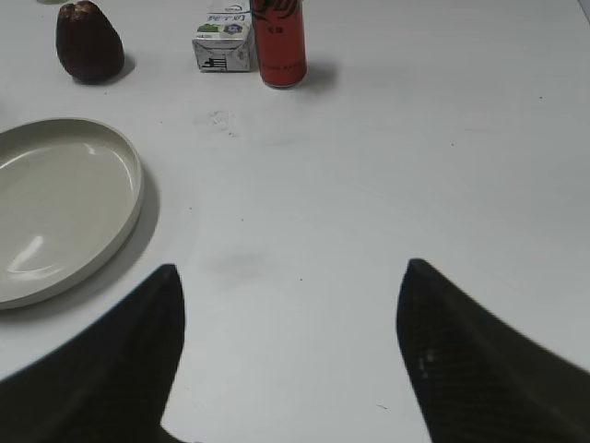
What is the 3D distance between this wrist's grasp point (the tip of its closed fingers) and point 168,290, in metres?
0.033

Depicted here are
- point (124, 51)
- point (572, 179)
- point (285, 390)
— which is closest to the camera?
point (285, 390)

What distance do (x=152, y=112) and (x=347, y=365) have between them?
13.67 inches

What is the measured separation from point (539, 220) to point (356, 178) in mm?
160

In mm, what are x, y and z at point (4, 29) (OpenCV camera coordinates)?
(-410, -246, 637)

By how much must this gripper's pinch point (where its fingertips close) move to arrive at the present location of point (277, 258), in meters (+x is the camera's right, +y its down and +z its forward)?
(-0.015, 0.020, 0.259)

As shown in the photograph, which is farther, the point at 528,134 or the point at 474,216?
the point at 528,134

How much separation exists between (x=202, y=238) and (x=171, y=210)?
0.152 ft

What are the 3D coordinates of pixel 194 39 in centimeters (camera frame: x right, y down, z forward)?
(-11.6, -18.8, 51.7)

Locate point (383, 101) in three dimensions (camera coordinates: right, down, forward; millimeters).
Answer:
(95, -112, 495)

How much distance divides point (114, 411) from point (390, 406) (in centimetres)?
26.5

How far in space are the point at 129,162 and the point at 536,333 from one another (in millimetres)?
383

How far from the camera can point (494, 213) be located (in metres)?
0.394

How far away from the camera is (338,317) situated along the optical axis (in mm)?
345

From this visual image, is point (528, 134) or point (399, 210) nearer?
point (399, 210)

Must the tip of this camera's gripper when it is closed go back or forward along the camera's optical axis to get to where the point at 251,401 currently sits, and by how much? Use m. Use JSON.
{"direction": "forward", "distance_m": 0.191}

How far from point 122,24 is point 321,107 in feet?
1.073

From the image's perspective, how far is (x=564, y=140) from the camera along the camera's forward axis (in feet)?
1.452

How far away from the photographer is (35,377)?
7.1cm

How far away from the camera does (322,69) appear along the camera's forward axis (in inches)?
21.15

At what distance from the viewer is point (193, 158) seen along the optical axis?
461mm

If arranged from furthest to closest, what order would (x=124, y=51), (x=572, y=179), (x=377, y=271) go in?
1. (x=124, y=51)
2. (x=572, y=179)
3. (x=377, y=271)

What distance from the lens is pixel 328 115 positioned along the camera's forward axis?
48.7cm

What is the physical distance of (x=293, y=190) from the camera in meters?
0.426

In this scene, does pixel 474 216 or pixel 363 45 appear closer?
pixel 474 216

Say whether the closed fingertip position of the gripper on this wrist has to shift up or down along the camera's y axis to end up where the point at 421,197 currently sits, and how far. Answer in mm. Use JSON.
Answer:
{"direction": "up", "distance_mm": 32}

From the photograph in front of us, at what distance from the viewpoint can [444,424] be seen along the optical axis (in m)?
0.094
